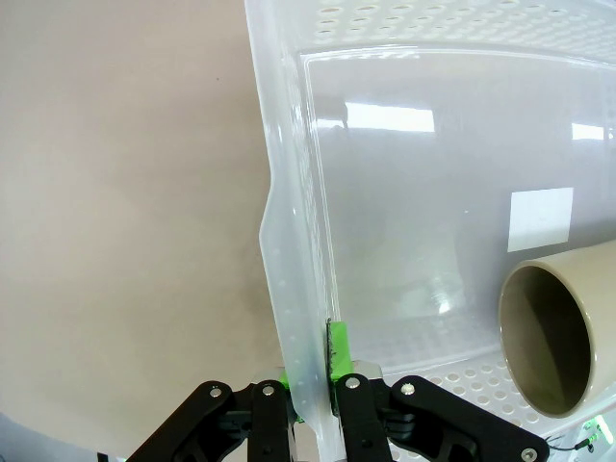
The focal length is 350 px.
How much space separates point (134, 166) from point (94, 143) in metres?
0.032

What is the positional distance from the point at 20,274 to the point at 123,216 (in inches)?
5.06

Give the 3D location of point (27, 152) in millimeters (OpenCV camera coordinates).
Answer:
(-194, -57, 180)

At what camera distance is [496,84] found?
160 millimetres

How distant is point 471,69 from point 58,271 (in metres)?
0.298

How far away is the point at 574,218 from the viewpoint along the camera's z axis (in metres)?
0.183

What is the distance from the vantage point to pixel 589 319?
0.113 m

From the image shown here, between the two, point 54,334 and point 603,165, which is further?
point 54,334

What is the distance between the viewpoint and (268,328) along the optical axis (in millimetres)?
212

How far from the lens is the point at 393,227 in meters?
0.188

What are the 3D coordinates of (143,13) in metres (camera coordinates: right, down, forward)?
(-0.093, -0.125, 0.154)

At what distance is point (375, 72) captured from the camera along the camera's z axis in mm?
159

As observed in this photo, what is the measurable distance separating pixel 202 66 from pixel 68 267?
165mm

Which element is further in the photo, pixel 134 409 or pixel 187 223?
pixel 134 409

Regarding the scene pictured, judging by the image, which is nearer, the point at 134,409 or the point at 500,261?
the point at 500,261

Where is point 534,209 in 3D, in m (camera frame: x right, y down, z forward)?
(0.140, -0.016, 0.182)

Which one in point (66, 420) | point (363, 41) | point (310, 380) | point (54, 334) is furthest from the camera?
point (66, 420)

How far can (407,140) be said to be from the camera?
173 mm

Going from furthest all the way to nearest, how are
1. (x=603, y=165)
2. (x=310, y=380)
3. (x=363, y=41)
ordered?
(x=603, y=165) → (x=363, y=41) → (x=310, y=380)

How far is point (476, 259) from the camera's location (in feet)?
0.634

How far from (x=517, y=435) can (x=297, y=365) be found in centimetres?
6.6

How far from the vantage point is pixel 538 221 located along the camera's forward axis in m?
0.184

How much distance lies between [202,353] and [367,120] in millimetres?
181
